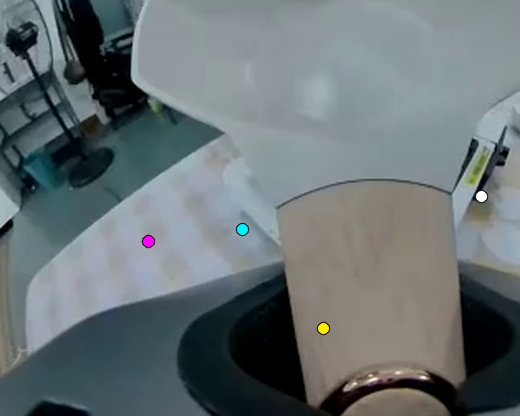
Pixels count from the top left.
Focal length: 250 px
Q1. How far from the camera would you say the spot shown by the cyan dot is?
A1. Approx. 0.379 metres

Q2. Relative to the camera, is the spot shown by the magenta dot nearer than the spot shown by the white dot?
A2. Nope

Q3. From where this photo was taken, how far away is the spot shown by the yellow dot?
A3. Approx. 0.159 metres

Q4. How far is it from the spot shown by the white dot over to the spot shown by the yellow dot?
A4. Approx. 0.319 metres

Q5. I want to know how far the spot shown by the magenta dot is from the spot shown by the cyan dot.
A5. Approx. 0.153 metres

